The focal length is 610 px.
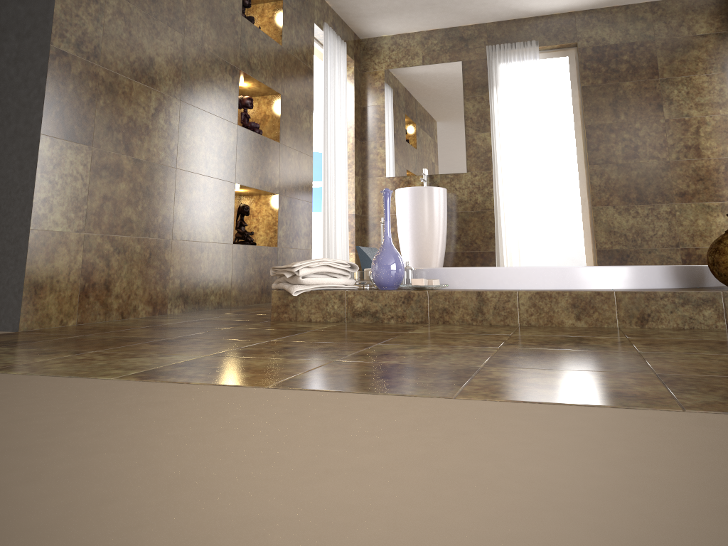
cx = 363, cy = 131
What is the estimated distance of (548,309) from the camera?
2.21m

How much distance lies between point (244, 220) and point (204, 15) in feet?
4.87

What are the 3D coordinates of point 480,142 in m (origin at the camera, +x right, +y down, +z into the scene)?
(1.07, 0.10, 5.65)

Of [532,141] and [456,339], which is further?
[532,141]

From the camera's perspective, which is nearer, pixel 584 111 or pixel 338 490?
pixel 338 490

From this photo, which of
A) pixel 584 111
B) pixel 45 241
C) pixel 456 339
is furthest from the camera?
pixel 584 111

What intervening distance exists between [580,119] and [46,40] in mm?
4454

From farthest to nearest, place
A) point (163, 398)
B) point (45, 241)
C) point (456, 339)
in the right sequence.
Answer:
1. point (45, 241)
2. point (456, 339)
3. point (163, 398)

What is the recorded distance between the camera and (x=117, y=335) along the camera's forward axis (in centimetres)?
201

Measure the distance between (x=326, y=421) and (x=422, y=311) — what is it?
1.56m

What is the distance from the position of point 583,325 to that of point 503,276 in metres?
0.35

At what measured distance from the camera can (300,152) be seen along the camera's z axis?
15.1 ft

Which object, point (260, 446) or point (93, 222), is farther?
point (93, 222)

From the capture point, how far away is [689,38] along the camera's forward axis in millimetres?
5267

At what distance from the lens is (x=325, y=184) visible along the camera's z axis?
16.1 ft

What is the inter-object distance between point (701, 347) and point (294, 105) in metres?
3.38

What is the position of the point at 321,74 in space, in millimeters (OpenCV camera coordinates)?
(-415, -563, 6026)

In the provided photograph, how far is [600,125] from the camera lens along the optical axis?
17.5 ft

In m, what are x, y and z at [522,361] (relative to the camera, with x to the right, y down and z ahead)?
(0.35, 0.51, 1.36)

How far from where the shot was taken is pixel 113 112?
8.88 feet

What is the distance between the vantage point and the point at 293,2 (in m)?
4.69

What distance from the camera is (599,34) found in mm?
5513

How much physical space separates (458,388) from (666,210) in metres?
4.62
